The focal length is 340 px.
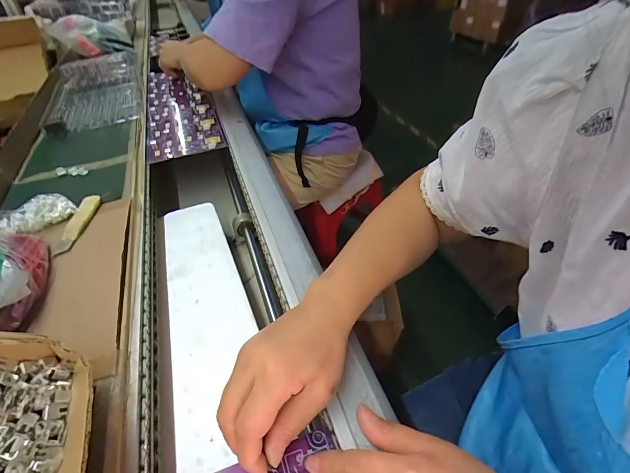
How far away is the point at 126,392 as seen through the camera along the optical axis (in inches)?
11.47

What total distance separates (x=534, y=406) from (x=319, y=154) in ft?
2.30

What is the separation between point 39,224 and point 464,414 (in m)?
0.60

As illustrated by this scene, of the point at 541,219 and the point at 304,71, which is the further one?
the point at 304,71

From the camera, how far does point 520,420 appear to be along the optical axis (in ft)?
1.16

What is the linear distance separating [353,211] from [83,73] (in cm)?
84.8

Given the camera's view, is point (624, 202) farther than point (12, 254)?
No

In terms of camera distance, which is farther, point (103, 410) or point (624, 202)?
point (103, 410)

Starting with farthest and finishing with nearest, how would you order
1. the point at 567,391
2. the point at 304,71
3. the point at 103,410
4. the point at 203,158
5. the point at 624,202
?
the point at 304,71, the point at 203,158, the point at 103,410, the point at 567,391, the point at 624,202

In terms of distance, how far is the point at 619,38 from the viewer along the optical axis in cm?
20.1

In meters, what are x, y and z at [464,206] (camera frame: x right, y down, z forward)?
(0.129, -0.026, 0.292)

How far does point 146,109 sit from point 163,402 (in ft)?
2.24

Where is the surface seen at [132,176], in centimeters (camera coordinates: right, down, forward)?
(-29.3, -9.6, 54.2)

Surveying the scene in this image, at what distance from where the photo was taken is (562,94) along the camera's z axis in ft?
0.71

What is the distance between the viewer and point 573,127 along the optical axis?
8.60 inches

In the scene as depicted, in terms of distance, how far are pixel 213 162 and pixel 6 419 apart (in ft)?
1.60

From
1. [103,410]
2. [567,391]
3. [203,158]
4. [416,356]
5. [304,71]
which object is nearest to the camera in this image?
[567,391]

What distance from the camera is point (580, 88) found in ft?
0.69

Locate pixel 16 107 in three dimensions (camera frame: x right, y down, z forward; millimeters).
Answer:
(-731, -316, 825)

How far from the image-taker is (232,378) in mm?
239

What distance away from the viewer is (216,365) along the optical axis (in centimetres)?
36.6

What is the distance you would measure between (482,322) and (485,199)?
985mm

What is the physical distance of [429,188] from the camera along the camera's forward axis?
0.35 metres
